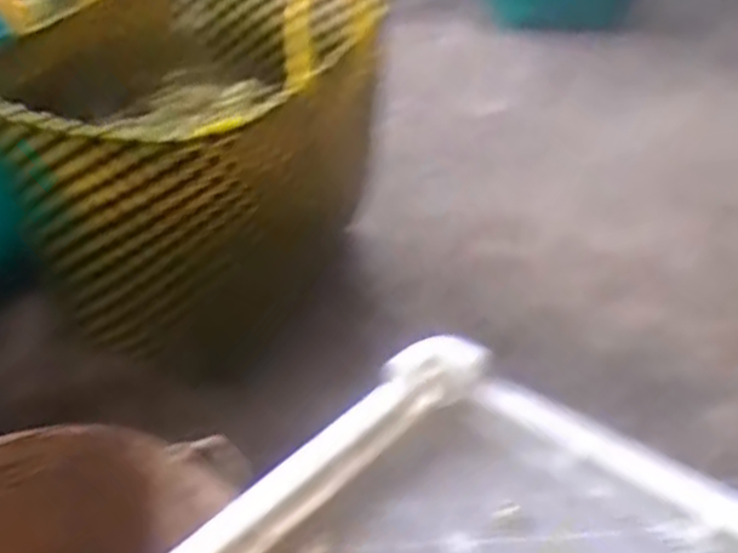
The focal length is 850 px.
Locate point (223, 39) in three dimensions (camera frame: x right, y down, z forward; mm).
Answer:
(-250, -402, 1476)

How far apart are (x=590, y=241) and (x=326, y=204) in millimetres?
557

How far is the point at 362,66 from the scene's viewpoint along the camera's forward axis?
49.43 inches

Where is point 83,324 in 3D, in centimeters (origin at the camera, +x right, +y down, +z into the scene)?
(-42.8, 7.1, 124.0)

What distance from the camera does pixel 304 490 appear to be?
68.4cm

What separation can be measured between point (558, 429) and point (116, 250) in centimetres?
65.4

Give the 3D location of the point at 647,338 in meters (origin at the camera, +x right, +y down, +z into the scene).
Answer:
(0.444, 0.102, 1.394)

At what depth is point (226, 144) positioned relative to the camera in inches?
40.19

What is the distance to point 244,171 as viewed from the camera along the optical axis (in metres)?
1.075

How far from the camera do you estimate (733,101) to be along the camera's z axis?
212.8 cm

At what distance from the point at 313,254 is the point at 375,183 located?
331 millimetres

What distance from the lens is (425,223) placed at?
1.665 meters

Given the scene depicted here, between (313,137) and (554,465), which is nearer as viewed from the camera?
(554,465)

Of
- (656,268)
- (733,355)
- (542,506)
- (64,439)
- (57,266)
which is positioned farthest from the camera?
(656,268)

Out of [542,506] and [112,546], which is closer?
[542,506]

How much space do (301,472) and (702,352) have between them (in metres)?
0.890

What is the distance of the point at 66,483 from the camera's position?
0.965 meters

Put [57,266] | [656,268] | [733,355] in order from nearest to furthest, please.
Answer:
[57,266], [733,355], [656,268]

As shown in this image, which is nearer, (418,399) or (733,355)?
(418,399)

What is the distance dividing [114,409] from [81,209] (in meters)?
0.364

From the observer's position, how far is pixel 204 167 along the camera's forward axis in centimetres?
102.1

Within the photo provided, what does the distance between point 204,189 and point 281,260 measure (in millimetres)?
250

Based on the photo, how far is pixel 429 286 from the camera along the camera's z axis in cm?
138.0
